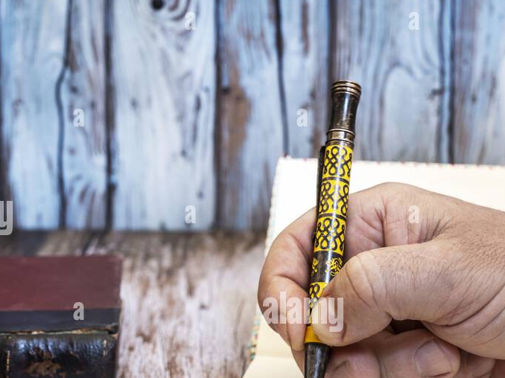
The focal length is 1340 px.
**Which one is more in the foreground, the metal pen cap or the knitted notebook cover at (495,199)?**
The metal pen cap.

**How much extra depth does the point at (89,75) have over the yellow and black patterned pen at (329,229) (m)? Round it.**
0.23 meters.

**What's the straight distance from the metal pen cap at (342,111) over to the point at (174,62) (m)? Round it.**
0.26 meters.

